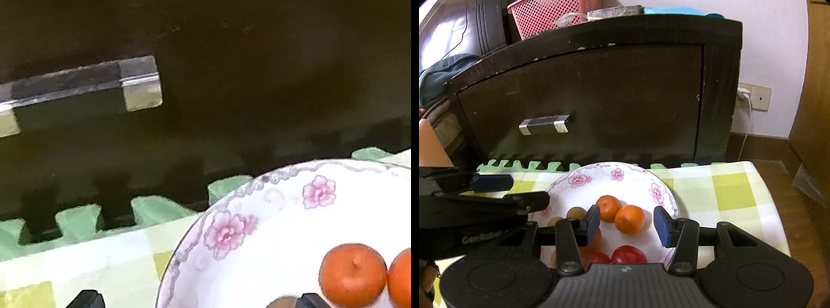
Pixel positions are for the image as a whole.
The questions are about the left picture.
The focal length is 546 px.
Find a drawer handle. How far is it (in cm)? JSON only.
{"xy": [69, 99], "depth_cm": 25.0}
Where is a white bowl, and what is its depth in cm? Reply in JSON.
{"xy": [242, 212], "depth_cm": 27.5}
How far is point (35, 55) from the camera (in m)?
0.249
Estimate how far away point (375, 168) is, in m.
0.281
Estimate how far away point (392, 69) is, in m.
0.304
